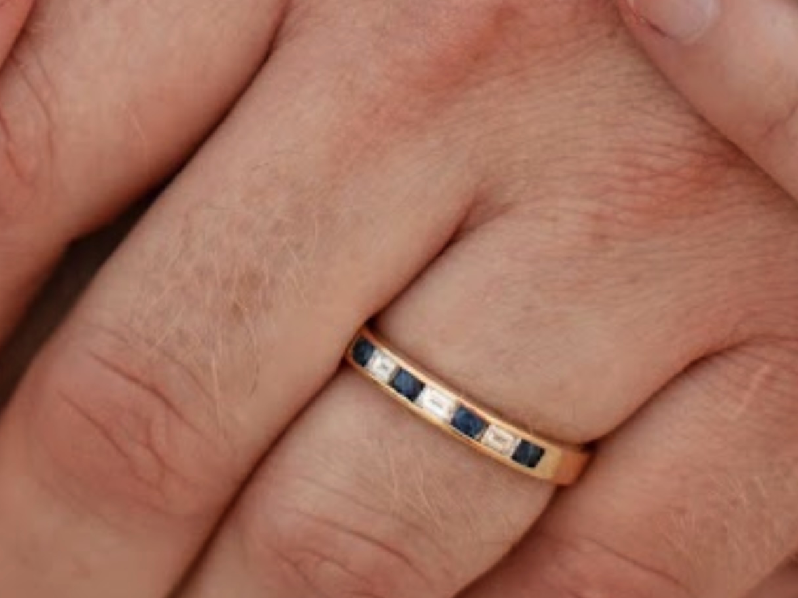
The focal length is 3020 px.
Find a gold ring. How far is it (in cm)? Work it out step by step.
Position in the image: (463, 415)
Edge pixels: (348, 350), (577, 478)
Span in pixels = sqrt((577 - 348)^2 + (478 - 350)^2) = 262 px
Physical span: about 2.1 cm
Depth = focal length * physical span / span in pixels = 3020 * 2.1 / 262 = 24.2 cm
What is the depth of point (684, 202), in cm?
24.1
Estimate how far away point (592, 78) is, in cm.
24.1
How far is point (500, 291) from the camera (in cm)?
24.1
